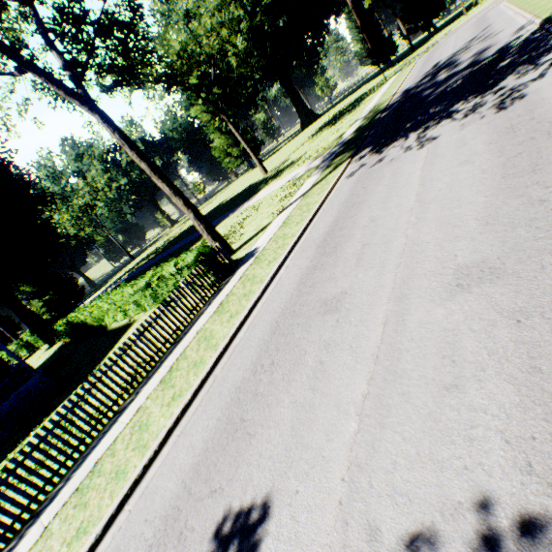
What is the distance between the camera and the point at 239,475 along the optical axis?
4.63 meters

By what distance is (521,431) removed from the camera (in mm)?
2876

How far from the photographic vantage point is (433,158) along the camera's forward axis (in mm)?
9427

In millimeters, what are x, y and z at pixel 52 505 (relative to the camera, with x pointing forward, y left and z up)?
(7213, 4950, -5083)

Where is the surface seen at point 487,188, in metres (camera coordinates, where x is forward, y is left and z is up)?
(6.31, -4.46, 1.85)

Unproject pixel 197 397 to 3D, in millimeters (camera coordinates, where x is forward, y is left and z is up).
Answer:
(7164, 1776, -2743)

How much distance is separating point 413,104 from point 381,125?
80.7 inches

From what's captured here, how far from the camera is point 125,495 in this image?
5.87 meters

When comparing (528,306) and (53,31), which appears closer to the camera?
(528,306)

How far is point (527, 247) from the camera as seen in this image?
4492 millimetres

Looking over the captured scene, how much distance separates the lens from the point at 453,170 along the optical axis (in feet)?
25.9

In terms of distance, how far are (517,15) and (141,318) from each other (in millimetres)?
30740

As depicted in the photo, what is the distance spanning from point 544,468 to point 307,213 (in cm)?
1131

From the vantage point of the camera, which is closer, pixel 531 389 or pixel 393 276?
pixel 531 389

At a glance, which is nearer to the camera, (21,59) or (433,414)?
(433,414)

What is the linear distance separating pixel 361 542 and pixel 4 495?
27.9 ft

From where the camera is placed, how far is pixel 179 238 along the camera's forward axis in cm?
4290

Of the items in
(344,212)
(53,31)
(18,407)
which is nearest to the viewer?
(344,212)

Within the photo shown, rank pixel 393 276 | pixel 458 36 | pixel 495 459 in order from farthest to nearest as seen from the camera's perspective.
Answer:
pixel 458 36 > pixel 393 276 > pixel 495 459

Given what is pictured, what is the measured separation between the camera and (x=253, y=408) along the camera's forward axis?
221 inches

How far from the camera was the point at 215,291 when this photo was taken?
484 inches

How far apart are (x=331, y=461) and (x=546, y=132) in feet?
26.6

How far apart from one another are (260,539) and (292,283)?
583 centimetres
